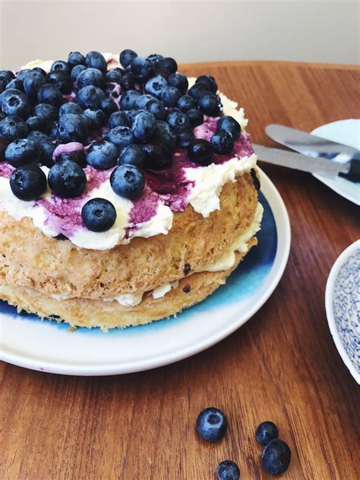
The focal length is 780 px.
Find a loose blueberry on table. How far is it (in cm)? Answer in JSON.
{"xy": [212, 424], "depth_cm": 33.1}
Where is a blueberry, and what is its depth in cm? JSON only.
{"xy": [67, 179], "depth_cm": 32.3}
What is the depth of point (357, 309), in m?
0.366
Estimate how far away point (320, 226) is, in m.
0.456
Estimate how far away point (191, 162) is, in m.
0.363
